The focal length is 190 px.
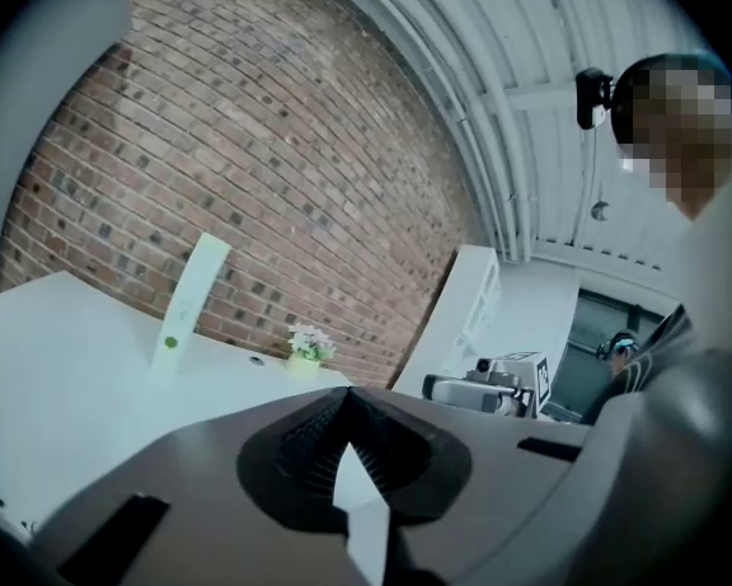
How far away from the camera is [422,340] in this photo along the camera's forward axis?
54.00 inches

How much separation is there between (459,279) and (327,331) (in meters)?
1.060

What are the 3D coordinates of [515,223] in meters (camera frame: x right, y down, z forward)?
(1.714, -0.789, 1.838)

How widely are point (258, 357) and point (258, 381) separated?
15.5 centimetres

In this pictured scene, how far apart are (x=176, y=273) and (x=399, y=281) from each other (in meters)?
1.075

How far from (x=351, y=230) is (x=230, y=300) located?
1.892 ft

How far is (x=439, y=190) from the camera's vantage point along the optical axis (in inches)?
47.88

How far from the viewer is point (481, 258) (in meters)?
1.345

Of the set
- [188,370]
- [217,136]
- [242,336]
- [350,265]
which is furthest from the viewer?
[350,265]

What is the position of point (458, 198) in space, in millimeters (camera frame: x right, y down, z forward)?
(771, -775, 1429)

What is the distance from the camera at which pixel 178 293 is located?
0.281 metres

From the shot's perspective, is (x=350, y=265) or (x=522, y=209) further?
(x=522, y=209)

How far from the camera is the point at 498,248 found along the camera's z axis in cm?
236.8

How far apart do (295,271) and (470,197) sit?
1746 mm

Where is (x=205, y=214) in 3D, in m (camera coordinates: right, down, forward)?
(-0.503, -0.251, 0.464)

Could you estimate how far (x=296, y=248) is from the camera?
0.702 meters

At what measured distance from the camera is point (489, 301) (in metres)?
1.602

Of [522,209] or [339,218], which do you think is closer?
[339,218]

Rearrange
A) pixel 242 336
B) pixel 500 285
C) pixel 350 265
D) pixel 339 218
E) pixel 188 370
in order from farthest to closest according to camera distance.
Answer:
pixel 500 285 → pixel 350 265 → pixel 339 218 → pixel 242 336 → pixel 188 370

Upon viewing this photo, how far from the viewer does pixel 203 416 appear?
0.868 ft

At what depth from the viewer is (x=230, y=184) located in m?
0.489

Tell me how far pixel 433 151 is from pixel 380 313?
1135 mm

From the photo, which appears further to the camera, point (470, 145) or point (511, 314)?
point (511, 314)
